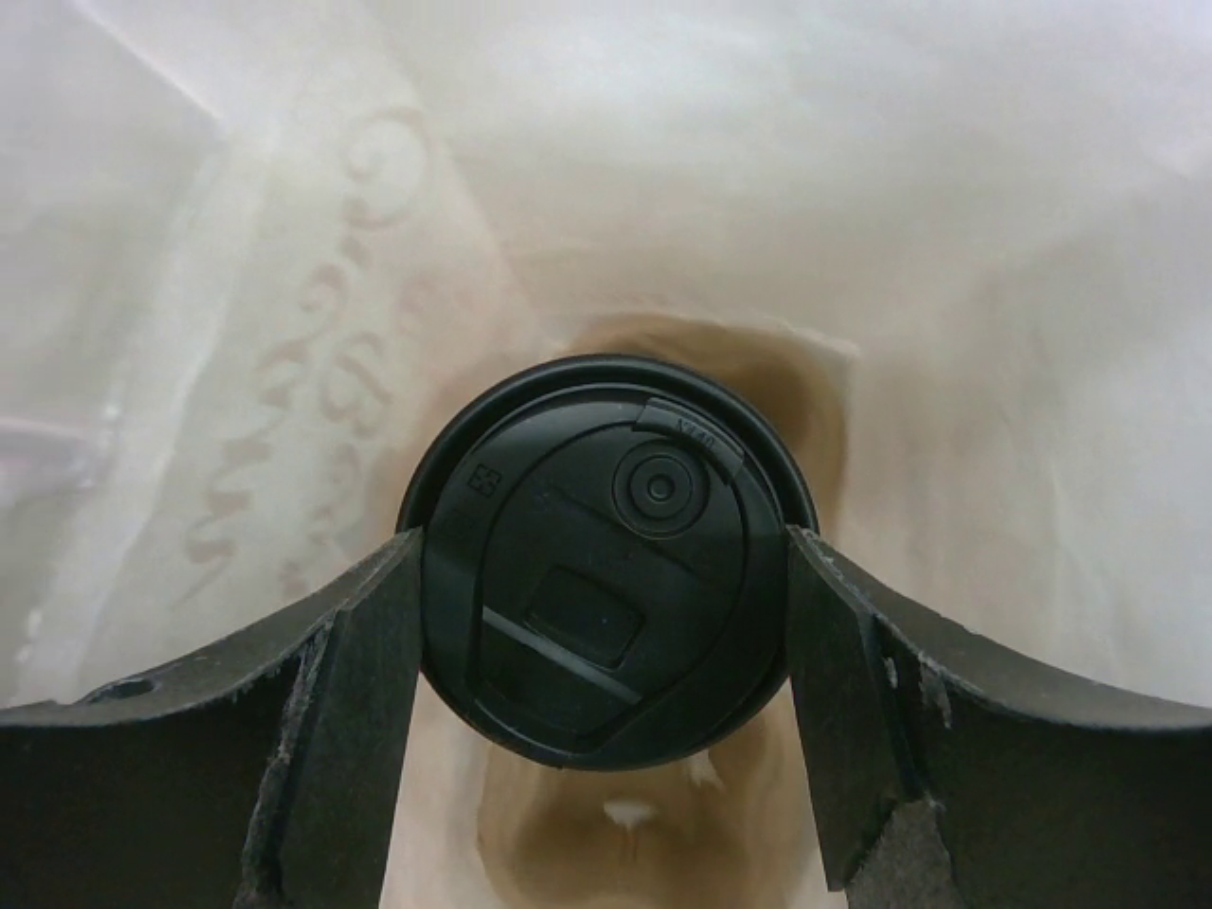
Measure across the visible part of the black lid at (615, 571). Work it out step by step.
True size ≈ 8.0 cm
Edge pixels: (579, 358), (649, 763)
Apparent size = √((649 - 579)² + (763 - 358)²) = 411 px
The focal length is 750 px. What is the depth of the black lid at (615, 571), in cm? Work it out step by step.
Depth = focal length · true size / apparent size = 750 · 8.0 / 411 = 14.6 cm
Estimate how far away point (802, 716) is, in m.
0.14
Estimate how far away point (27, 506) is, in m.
0.19
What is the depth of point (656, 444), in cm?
14.1
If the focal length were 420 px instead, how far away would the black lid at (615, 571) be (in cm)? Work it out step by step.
Depth = focal length · true size / apparent size = 420 · 8.0 / 411 = 8.2 cm
